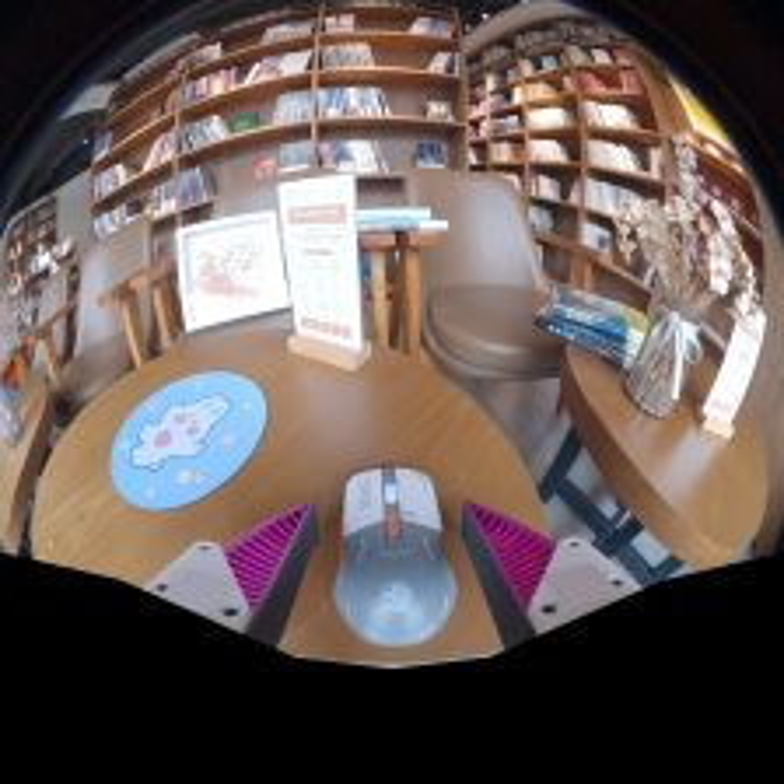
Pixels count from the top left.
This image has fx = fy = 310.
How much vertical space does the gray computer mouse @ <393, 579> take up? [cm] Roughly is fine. Its top is 4 cm up.
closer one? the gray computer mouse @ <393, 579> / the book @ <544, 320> The gray computer mouse is closer to the camera.
